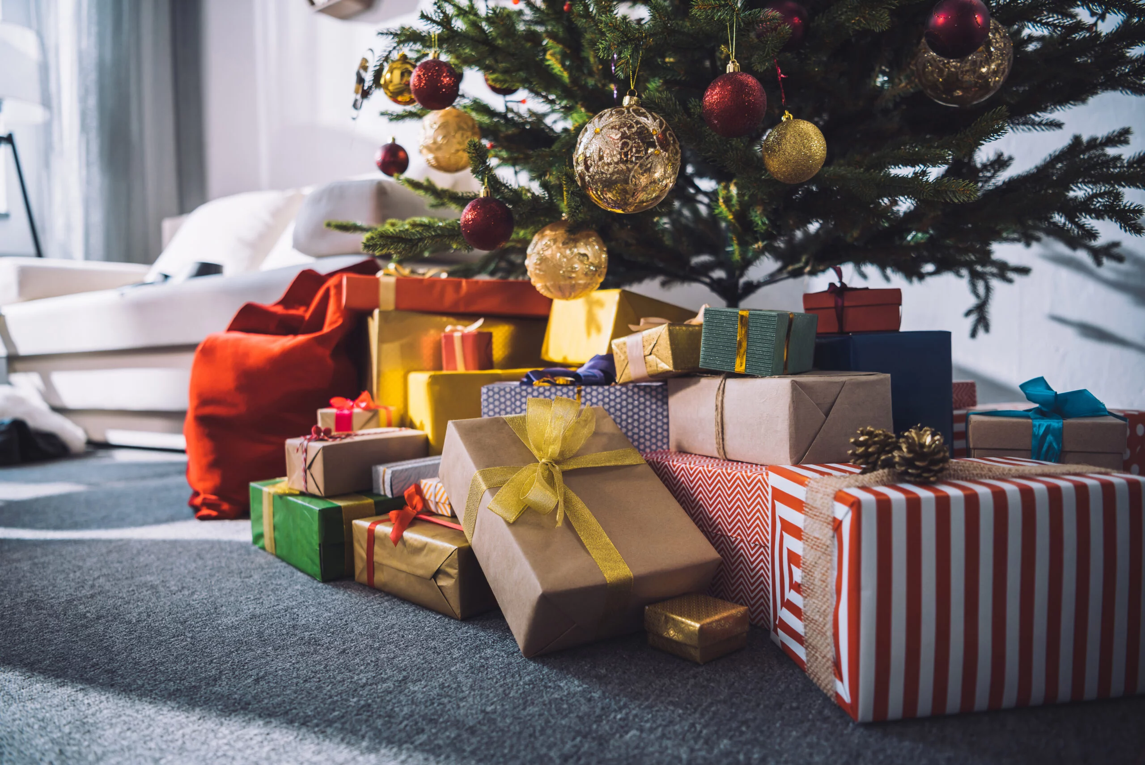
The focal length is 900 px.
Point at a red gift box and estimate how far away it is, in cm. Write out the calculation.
Position in the image: (446, 296)
Edge pixels: (342, 291), (551, 300)
Size in pixels = √((551 - 342)² + (300 - 291)²) = 209 px
Real size ≈ 35.5 cm
Depth = focal length · real size / size in pixels = 900 · 35.5 / 209 = 152.9 cm
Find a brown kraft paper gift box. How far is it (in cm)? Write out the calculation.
Position in the image: (557, 554)
Edge pixels: (442, 460), (701, 591)
Size in pixels = √((701 - 442)² + (591 - 460)²) = 290 px
Real size ≈ 30.3 cm
Depth = focal length · real size / size in pixels = 900 · 30.3 / 290 = 94.0 cm
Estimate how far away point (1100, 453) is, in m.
1.062
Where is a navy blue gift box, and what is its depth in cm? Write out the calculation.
Position in the image: (614, 400)
Edge pixels: (481, 391), (667, 416)
Size in pixels = √((667 - 481)² + (416 - 391)²) = 188 px
Real size ≈ 24.7 cm
Depth = focal length · real size / size in pixels = 900 · 24.7 / 188 = 118.2 cm
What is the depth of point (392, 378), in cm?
149.3
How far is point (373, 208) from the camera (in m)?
1.731
